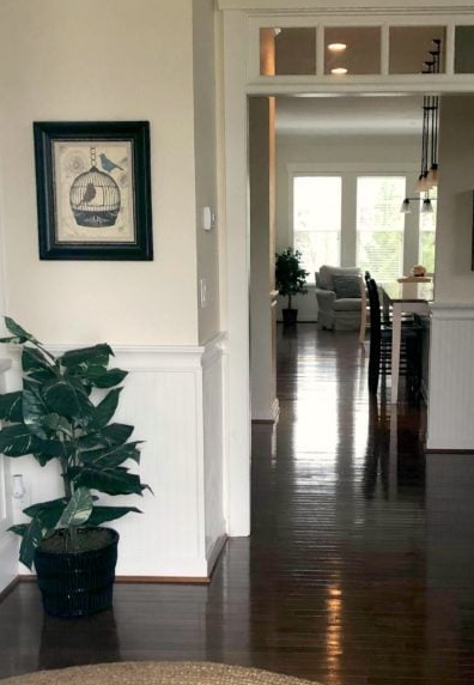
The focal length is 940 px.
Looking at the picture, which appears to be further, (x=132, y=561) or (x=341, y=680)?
(x=132, y=561)

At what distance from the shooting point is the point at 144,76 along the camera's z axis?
3844 mm

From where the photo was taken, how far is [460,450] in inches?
248

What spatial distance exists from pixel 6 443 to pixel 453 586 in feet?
6.40

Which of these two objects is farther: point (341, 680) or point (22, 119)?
point (22, 119)

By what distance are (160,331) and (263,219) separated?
3.39m

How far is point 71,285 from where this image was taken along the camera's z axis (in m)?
3.96

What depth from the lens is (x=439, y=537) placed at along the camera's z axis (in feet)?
15.2

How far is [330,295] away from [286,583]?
381 inches

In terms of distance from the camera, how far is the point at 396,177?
1391 cm

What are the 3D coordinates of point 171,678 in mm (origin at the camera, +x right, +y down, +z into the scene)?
(-215, 1105, 3050)

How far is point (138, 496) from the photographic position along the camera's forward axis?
13.1 feet

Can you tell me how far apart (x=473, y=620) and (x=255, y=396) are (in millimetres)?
3907

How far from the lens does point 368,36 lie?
4.59 meters

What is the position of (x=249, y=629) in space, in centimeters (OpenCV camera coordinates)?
(5, 108, 350)

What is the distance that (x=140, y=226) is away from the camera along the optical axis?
3876 millimetres

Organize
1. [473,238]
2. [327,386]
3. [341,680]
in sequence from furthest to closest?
[327,386]
[473,238]
[341,680]

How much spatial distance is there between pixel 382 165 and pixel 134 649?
1144cm

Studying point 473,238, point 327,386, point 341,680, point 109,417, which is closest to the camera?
point 341,680

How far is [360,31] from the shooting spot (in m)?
4.58

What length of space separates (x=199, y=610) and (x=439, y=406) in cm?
307

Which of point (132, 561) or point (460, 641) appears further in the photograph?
point (132, 561)

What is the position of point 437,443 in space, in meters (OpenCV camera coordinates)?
(1.34, 0.68, 6.33)
